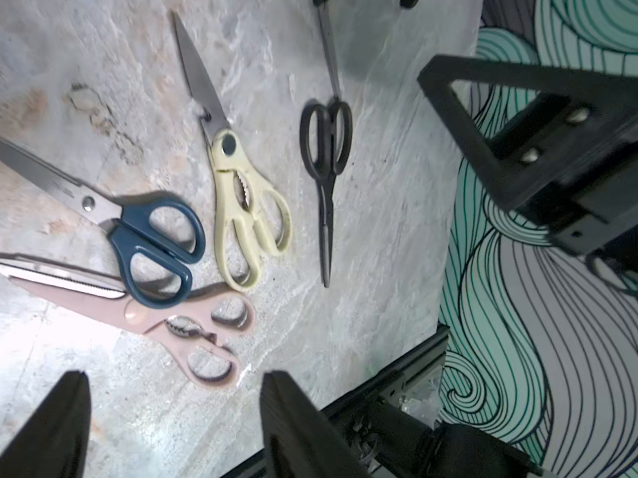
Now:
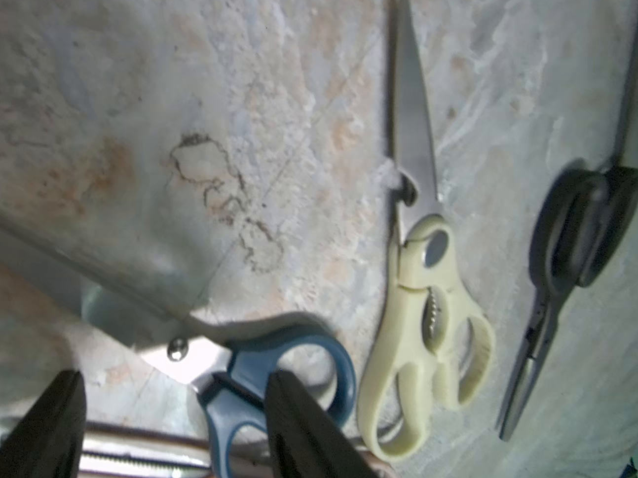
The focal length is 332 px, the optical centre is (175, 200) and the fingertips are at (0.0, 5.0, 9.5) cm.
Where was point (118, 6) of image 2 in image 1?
[28, 20]
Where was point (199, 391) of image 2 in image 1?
[106, 232]
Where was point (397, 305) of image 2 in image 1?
[219, 183]
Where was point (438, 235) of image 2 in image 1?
[227, 136]
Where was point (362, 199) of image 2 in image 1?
[183, 121]
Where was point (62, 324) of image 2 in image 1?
[19, 192]
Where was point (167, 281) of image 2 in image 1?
[77, 167]
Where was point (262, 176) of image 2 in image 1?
[121, 107]
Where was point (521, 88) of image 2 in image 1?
[261, 58]
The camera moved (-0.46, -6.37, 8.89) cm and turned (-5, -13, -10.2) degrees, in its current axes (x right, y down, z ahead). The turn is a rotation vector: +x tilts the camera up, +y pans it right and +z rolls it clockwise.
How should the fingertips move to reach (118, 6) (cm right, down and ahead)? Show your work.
Same point in image 1: (28, 20)
Lens distortion: small, but non-square pixels can throw off triangulation
Depth ≈ 8.1 cm
Right of the camera ≈ -1.4 cm
Down from the camera ≈ -4.4 cm
From the fingertips = (right, down, depth) − fingertips = (-1.4, -4.4, 8.1) − (0.0, 5.0, 9.5) = (-1.4, -9.4, -1.4) cm
Between the fingers? no
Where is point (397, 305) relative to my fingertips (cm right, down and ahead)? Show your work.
Same point in image 1: (219, 183)
Lens distortion: small
Corrected for the turn = (219, 183) rotated by (5, 13, 10.2) degrees = (305, 168)
Disparity in y = 168 − 305 = -137 px
Pixels from centre = 168 − 200 = -32 px
Depth = (focal length × move down − pixels from centre × move ahead) / disparity = (332 × (-6.37) − (-32) × 8.89) / (-137) = (-2114.84 − (-284.48)) / (-137) = -1830.36 / (-137) = 13.4 cm
Right of the camera ≈ 9.0 cm
Down from the camera ≈ 4.0 cm
From the fingertips = (right, down, depth) − fingertips = (9.0, 4.0, 13.4) − (0.0, 5.0, 9.5) = (9.0, -1.0, 3.9) cm
Between the fingers? no
